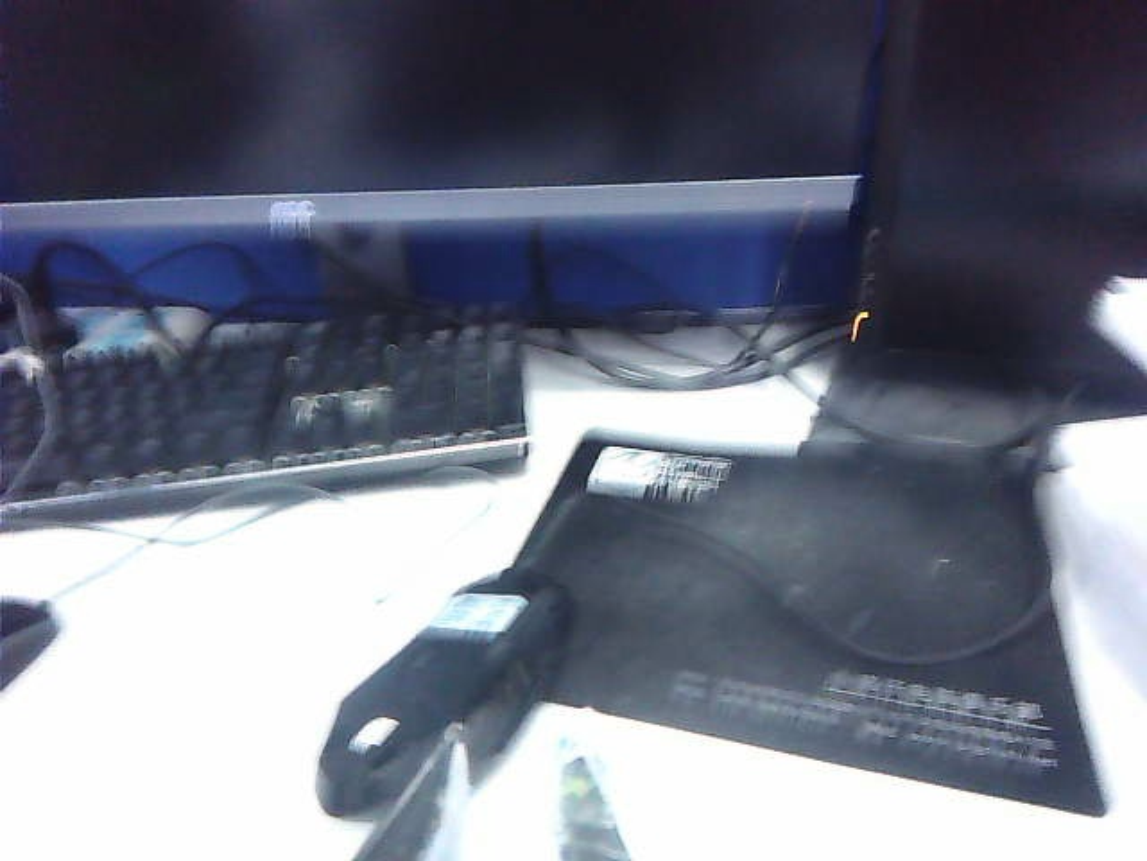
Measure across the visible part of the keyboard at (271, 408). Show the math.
Physical size ≈ 26.6 cm
Edge pixels: (57, 437), (521, 376)
Apparent size = sqrt((521 - 57)^2 + (437 - 376)^2) = 468 px
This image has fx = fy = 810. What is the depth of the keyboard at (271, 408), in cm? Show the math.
Distance from the camera = focal length * physical size / apparent size = 810 * 26.6 / 468 = 46.0 cm
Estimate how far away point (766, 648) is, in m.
0.352
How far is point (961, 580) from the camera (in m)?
0.382
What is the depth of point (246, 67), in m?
0.436
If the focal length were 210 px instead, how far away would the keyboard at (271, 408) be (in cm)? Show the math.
Distance from the camera = focal length * physical size / apparent size = 210 * 26.6 / 468 = 11.9 cm
